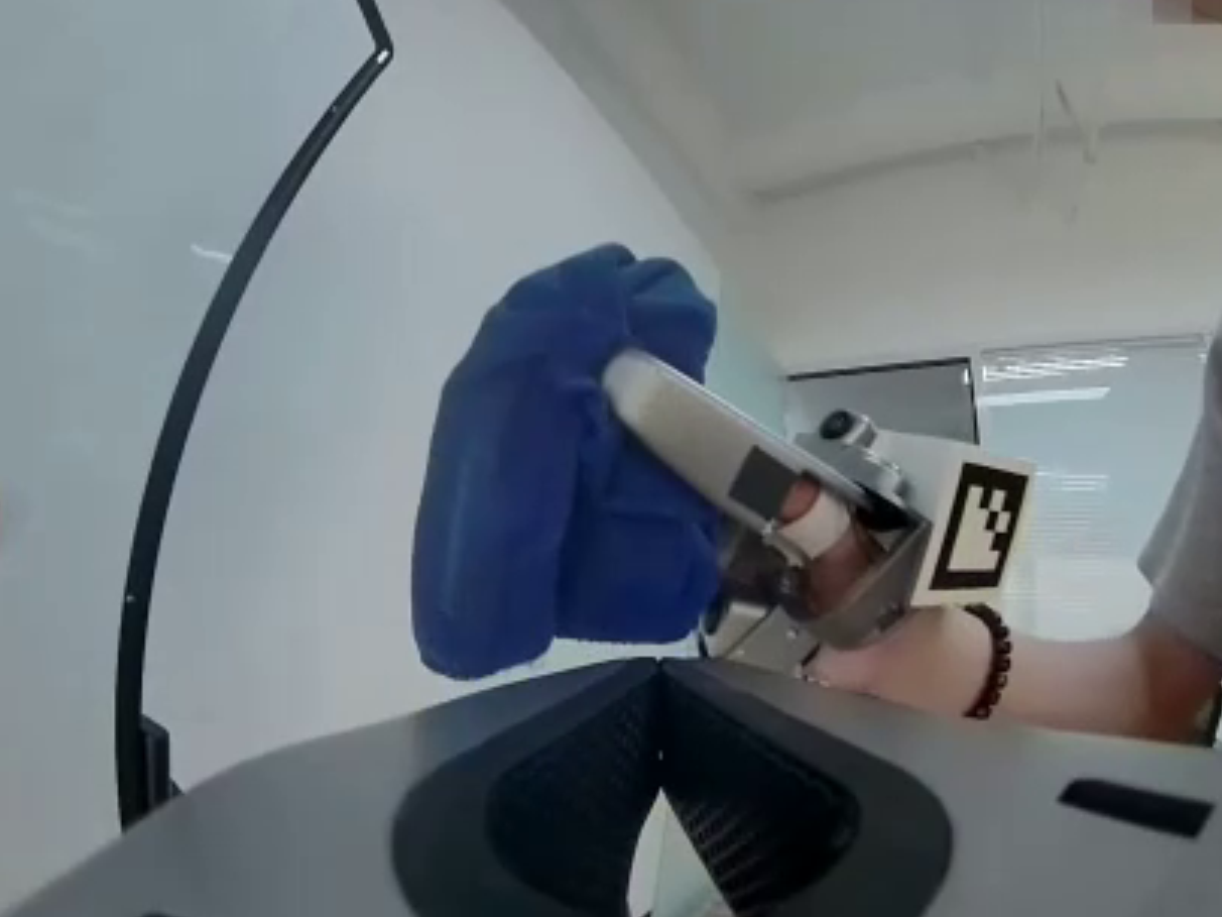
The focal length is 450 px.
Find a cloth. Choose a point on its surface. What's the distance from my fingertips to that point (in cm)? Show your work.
Where the fingertips would meet: pixel (702, 644), depth ≈ 11.0 cm
Cloth: pixel (558, 458), depth ≈ 14.3 cm
Forward = object depth - fingertip depth = 14.3 - 11.0 = 3.3 cm
Right of the fingertips ≈ -4.4 cm
Down from the fingertips ≈ -4.6 cm
Total distance = sqrt(forward^2 + right^2 + down^2) = sqrt(3.3^2 + (-4.4)^2 + (-4.6)^2) = 7.2 cm
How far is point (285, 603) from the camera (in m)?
0.504
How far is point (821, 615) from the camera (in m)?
0.167
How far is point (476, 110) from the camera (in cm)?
80.9
